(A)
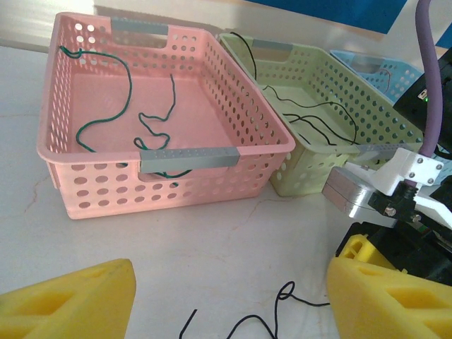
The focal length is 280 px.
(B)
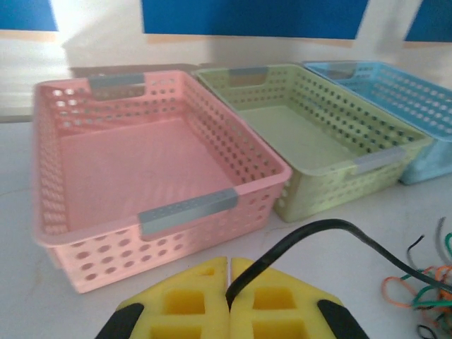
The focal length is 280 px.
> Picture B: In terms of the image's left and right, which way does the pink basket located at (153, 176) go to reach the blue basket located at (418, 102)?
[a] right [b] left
a
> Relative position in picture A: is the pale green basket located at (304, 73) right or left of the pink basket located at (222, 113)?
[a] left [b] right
b
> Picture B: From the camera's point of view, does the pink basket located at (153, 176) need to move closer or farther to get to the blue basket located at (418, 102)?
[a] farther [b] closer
a
